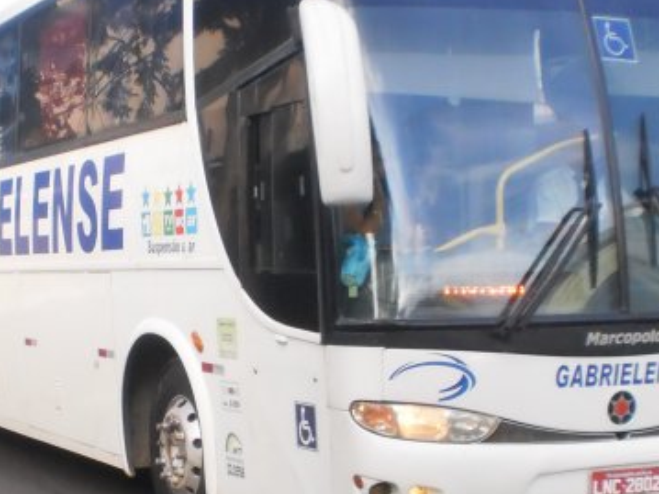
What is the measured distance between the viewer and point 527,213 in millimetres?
5546

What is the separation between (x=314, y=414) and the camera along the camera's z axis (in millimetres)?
5626

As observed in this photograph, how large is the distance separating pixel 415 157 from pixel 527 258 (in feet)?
2.19

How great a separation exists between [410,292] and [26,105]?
4959mm

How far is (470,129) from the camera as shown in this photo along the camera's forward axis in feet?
18.2

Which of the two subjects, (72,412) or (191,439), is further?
(72,412)

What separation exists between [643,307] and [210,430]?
238 cm

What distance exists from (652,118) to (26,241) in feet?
16.8

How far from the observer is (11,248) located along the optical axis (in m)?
9.54

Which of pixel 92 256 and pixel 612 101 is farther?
pixel 92 256

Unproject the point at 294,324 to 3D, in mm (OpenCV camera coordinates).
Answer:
(-161, 355, 5726)

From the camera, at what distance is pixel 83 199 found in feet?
27.0

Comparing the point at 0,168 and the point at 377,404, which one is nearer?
the point at 377,404

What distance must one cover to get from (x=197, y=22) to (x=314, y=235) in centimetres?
186

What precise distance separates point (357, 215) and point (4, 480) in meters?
5.29

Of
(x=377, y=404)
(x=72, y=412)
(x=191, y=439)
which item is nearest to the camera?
(x=377, y=404)

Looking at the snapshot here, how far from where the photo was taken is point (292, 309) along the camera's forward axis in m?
5.74

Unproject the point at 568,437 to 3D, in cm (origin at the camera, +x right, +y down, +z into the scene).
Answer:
(106, 85, 551)

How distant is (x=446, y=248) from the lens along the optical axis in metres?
5.42

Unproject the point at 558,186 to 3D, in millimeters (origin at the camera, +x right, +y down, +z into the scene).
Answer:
(1033, -273, 5602)

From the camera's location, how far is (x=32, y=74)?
9323 millimetres

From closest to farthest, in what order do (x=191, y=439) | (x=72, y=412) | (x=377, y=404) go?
(x=377, y=404) → (x=191, y=439) → (x=72, y=412)

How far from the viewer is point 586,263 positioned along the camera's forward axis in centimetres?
558
